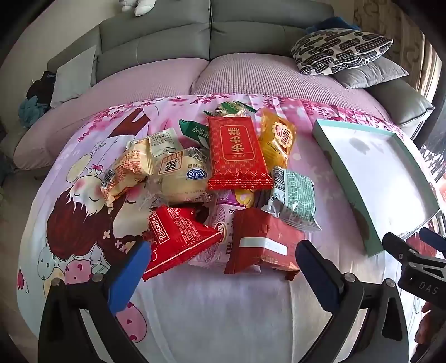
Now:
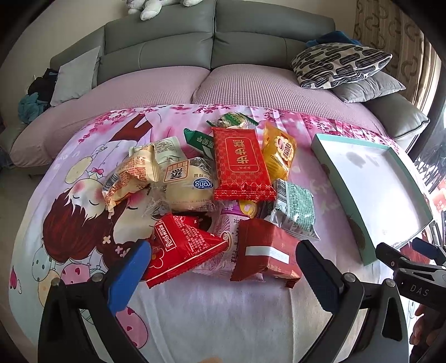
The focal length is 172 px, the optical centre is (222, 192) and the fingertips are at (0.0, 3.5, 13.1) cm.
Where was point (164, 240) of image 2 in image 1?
[157, 233]
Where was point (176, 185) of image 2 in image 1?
[171, 177]
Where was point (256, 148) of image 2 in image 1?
[251, 136]
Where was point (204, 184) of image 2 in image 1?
[198, 175]
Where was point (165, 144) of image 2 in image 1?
[162, 136]
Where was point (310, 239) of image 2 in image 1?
[311, 230]
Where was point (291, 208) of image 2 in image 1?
[289, 196]
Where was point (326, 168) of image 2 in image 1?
[328, 154]
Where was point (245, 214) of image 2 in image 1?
[241, 203]
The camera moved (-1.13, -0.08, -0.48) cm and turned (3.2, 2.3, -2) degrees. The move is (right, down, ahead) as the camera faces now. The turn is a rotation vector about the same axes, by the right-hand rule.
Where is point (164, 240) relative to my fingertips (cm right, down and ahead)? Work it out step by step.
Same point in image 1: (157, 233)
Lens distortion: small
With the camera's turn undone = (157, 233) rotated by (-3.2, -2.3, 2) degrees = (146, 242)
Parallax in x = 146 − 164 = -18 px
Pixels from centre = 146 − 222 = -76 px
Depth = (focal length × move right − pixels from centre × move ahead) ÷ parallax = (172 × (-1.13) − (-76) × (-0.48)) ÷ (-18) = (-194.36 − 36.48) ÷ (-18) = -230.84 ÷ (-18) = 12.8 cm
Right of the camera ≈ -4.7 cm
Down from the camera ≈ 3.9 cm
Offset = (right, down, depth) − fingertips = (-4.7, 3.9, 12.8) − (0.0, 3.5, 13.1) = (-4.7, 0.4, -0.3) cm
Is that point where the fingertips would close? maybe
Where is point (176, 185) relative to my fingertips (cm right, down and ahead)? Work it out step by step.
Same point in image 1: (171, 177)
Lens distortion: too large to triangulate
Estimated depth ≈ 16.8 cm
Right of the camera = (x − centre x) × depth ÷ focal length = (176 − 222) × 16.8 ÷ 172 = -4.5 cm
Down from the camera = (y − centre y) × depth ÷ focal length = (185 − 192) × 16.8 ÷ 172 = -0.7 cm
Offset = (right, down, depth) − fingertips = (-4.5, -0.7, 16.8) − (0.0, 3.5, 13.1) = (-4.5, -4.2, 3.7) cm
Is that point where the fingertips would close? no
